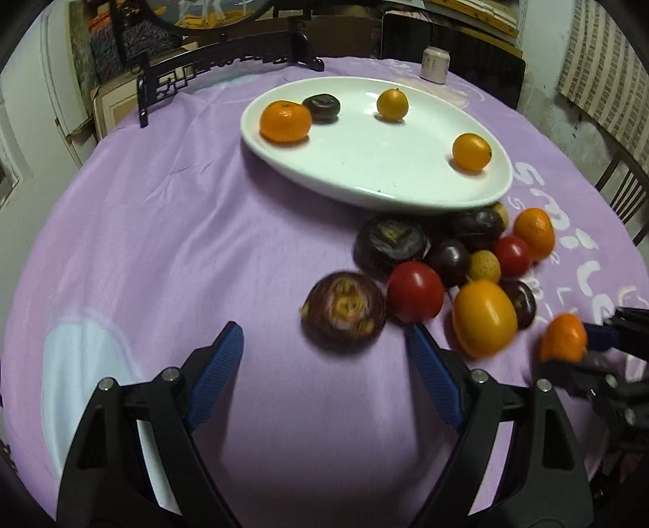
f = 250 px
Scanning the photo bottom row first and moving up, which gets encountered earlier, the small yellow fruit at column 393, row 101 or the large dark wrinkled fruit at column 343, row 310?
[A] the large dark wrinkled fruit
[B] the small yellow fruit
A
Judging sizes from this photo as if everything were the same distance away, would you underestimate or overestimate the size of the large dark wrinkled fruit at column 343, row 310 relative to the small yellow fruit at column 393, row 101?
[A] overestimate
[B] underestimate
A
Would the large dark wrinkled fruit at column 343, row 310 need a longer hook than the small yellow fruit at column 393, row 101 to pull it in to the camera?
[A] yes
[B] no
B
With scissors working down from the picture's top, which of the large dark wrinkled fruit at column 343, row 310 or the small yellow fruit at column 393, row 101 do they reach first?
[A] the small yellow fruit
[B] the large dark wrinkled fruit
A
